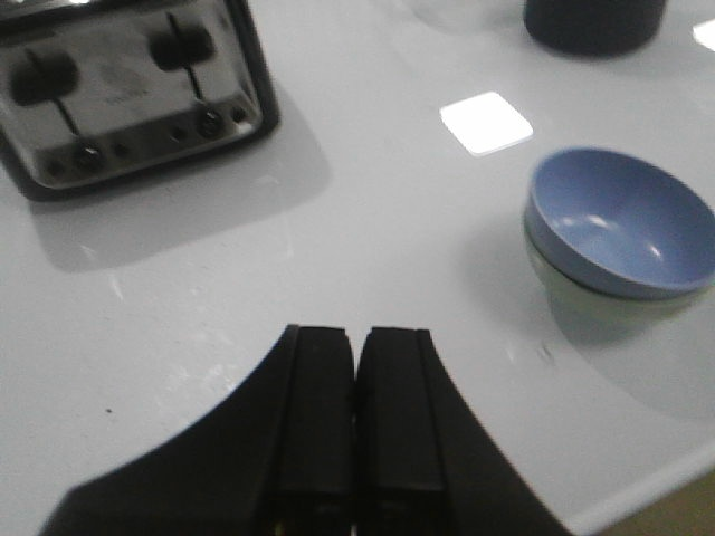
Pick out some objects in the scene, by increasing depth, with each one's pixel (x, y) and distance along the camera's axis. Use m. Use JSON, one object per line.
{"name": "blue bowl", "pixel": [619, 225], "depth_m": 0.435}
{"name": "silver toaster", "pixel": [92, 91], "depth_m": 0.478}
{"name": "white square paper", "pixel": [486, 123], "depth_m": 0.585}

